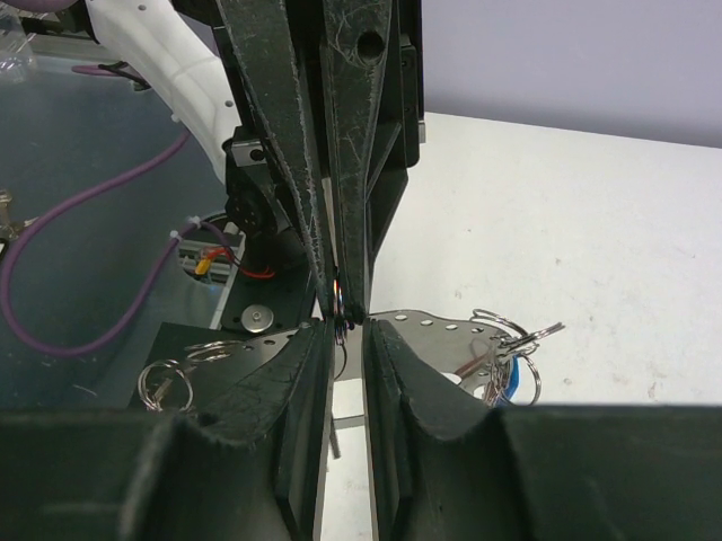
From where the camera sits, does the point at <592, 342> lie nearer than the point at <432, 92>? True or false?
True
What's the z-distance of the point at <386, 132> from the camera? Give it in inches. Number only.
6.9
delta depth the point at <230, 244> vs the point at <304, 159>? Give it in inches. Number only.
14.1
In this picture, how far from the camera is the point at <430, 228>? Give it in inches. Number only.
21.2
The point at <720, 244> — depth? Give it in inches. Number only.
21.4
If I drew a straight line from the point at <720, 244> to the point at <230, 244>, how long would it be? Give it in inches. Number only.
21.1
